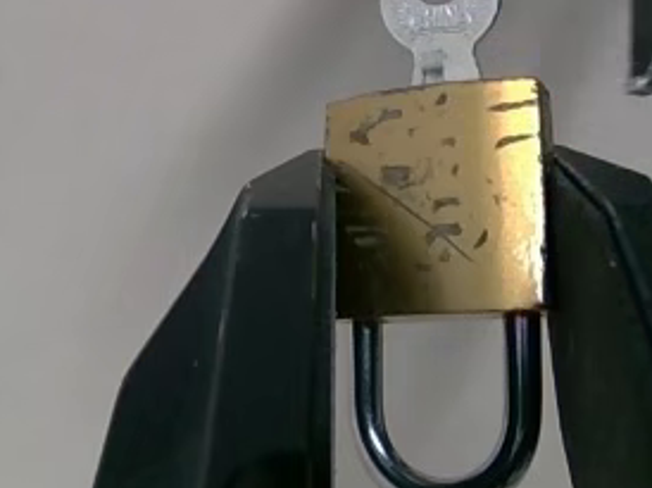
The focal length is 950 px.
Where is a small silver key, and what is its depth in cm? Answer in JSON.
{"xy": [441, 34], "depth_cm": 11.0}
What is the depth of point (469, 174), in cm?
9.3
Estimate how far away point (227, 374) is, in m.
0.066
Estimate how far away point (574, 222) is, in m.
0.086
